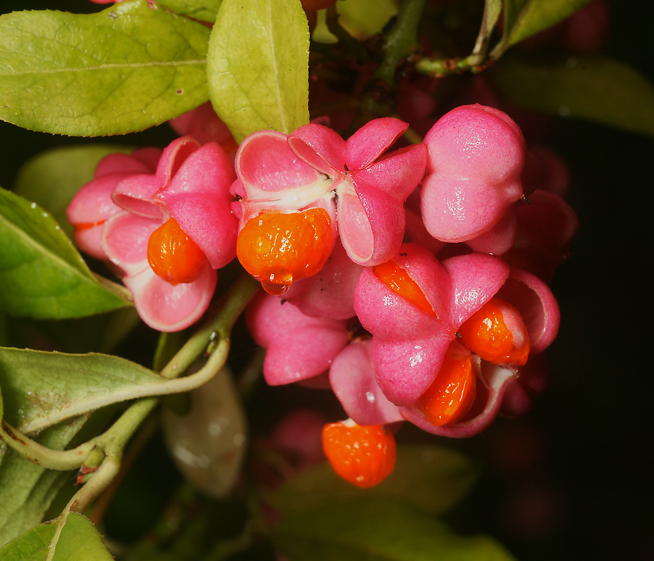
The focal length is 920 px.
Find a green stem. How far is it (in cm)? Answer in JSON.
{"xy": [213, 326], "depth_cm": 7.4}
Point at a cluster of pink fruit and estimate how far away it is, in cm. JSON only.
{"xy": [354, 262], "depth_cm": 6.6}
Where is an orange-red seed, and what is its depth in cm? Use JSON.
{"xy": [285, 247], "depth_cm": 6.2}
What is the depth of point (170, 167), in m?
0.070
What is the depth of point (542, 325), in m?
0.069
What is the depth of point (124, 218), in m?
0.074
